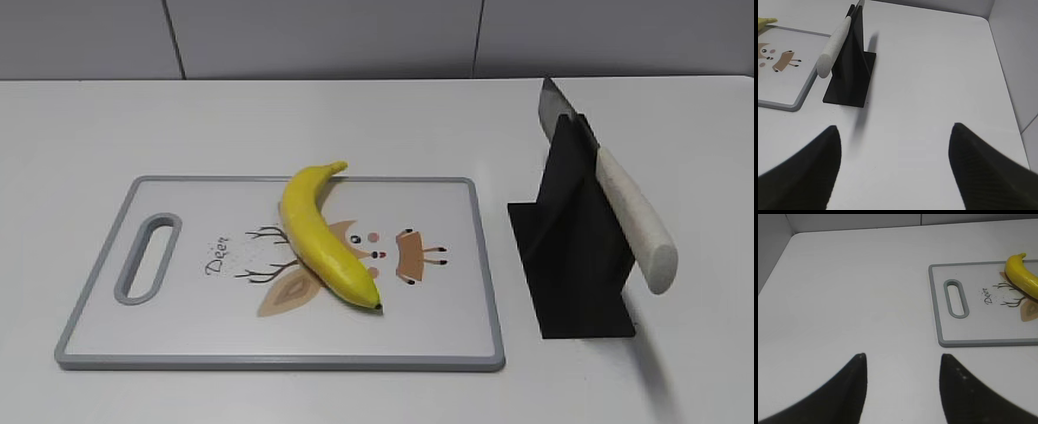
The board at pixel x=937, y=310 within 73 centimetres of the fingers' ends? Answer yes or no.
yes
